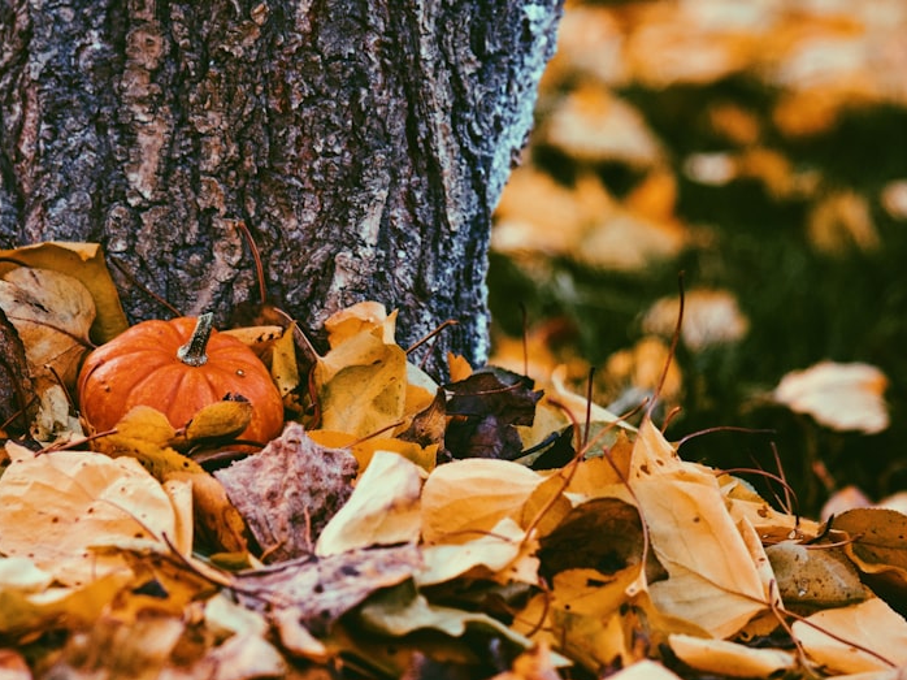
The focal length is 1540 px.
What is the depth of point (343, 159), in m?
0.706
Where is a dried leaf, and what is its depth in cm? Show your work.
Location: (694, 541)
Endpoints: (642, 424), (738, 629)
Apparent span = √((738 − 642)² + (629 − 424)²) = 226 px
Actual span ≈ 8.8 cm
Depth = focal length × actual span ÷ apparent span = 1540 × 8.8 ÷ 226 = 60.0 cm
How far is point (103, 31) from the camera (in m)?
0.693
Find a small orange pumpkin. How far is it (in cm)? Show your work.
Location: (178, 376)
Endpoints: (79, 371), (277, 384)
Apparent span = √((277 − 79)² + (384 − 371)²) = 198 px
Actual span ≈ 8.5 cm
Depth = focal length × actual span ÷ apparent span = 1540 × 8.5 ÷ 198 = 66.1 cm
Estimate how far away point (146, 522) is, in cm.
56.5
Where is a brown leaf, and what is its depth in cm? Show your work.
Location: (328, 583)
Endpoints: (241, 600), (421, 562)
Apparent span = √((421 − 241)² + (600 − 562)²) = 184 px
Actual span ≈ 6.5 cm
Depth = focal length × actual span ÷ apparent span = 1540 × 6.5 ÷ 184 = 54.4 cm
